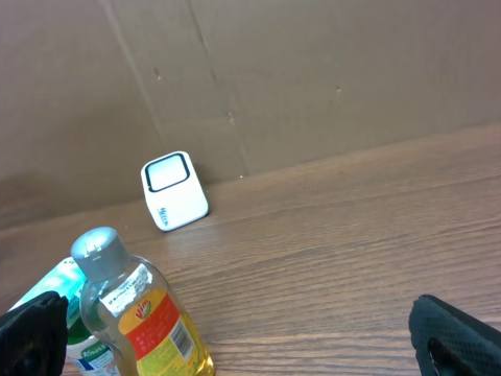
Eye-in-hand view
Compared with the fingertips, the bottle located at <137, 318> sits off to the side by 7.6 centimeters left.
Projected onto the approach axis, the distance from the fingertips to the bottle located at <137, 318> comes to 9.8 centimeters.
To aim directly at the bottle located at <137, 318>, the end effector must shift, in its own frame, down.
